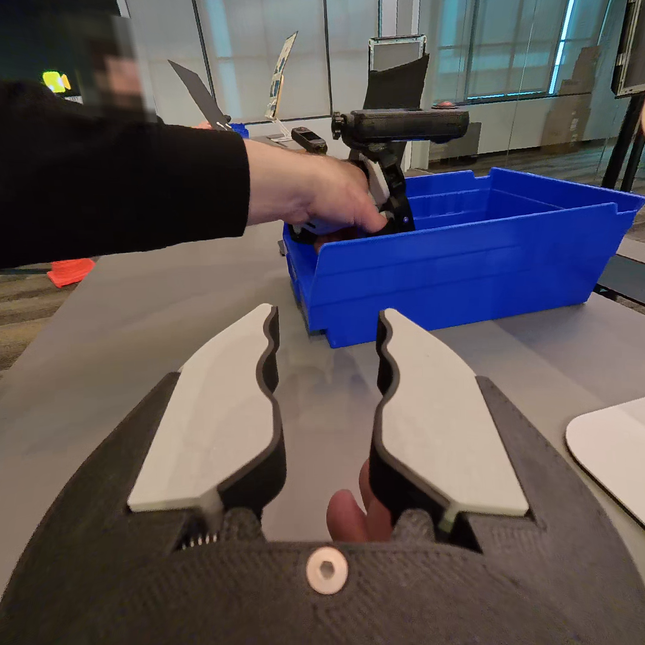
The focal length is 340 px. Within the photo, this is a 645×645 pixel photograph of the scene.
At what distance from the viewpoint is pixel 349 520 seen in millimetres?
158

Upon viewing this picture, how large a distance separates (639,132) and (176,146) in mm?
1253

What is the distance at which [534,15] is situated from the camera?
4.693m

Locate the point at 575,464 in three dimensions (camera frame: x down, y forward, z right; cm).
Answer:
(8.3, 19.4, 14.6)

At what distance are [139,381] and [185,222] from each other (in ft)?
0.454

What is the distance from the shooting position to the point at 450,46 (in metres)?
4.632

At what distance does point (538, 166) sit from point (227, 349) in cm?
564.6

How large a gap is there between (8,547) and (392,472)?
0.751 feet

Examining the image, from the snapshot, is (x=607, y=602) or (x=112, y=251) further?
(x=112, y=251)

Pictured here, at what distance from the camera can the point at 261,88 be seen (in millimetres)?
4519

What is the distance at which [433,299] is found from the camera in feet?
0.976

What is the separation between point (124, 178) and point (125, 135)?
0.091ft

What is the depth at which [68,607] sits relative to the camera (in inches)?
1.91

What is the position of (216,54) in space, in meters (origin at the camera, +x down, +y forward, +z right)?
(-3.213, 4.234, -1.279)

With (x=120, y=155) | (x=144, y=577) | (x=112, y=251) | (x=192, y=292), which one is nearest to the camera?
(x=144, y=577)

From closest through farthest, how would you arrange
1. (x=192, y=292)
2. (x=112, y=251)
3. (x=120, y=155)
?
(x=120, y=155) < (x=112, y=251) < (x=192, y=292)

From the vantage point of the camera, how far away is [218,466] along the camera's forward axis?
0.224 ft

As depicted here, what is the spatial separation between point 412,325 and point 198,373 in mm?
68

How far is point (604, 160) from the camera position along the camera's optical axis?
4095mm

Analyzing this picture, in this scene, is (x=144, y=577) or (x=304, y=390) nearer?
(x=144, y=577)

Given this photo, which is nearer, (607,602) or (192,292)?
(607,602)

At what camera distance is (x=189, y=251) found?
589 millimetres

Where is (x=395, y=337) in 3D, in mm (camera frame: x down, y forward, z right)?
(5, 108, 23)
